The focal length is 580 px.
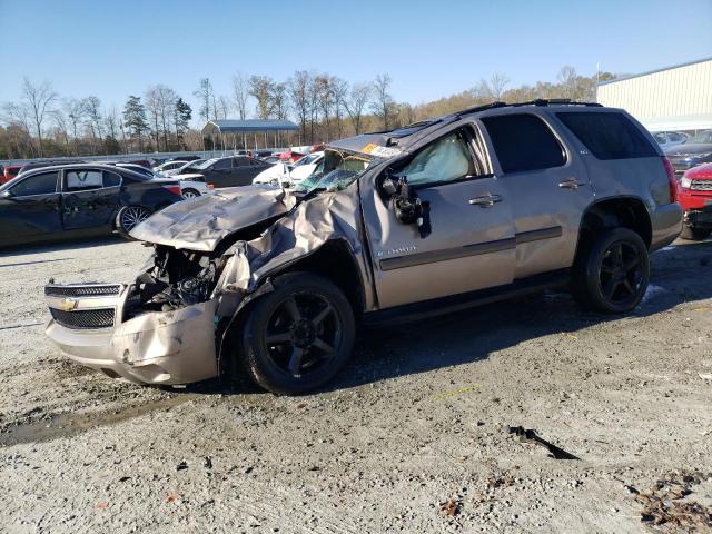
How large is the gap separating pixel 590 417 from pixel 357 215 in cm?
201

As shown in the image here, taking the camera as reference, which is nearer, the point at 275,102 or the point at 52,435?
the point at 52,435

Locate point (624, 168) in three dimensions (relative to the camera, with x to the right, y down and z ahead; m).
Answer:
(2.50, -0.92, 5.36)

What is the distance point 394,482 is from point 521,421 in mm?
1002

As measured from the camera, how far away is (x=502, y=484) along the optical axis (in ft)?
9.22

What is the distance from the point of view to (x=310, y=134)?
2926 inches

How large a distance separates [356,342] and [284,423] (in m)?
1.51

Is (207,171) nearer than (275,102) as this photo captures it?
Yes

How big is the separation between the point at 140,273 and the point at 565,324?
3696 mm

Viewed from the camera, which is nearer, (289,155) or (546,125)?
(546,125)

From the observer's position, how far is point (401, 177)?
423 cm

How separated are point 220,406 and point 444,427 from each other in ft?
4.89

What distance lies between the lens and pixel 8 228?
33.8 ft

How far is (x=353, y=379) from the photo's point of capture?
4.21 m

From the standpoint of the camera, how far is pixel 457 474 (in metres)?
2.92

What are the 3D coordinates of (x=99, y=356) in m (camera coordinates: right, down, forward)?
(-1.71, 0.60, 3.83)

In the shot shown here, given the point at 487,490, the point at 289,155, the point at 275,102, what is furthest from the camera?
the point at 275,102

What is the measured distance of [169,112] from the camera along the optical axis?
70.1 metres

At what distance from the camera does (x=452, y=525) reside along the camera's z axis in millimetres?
2520

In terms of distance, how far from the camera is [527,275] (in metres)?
4.93

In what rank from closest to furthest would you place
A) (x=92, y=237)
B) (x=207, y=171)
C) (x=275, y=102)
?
(x=92, y=237)
(x=207, y=171)
(x=275, y=102)

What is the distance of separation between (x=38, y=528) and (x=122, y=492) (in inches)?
15.3

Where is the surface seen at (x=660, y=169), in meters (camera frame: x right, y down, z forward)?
(2.96, -0.95, 5.59)
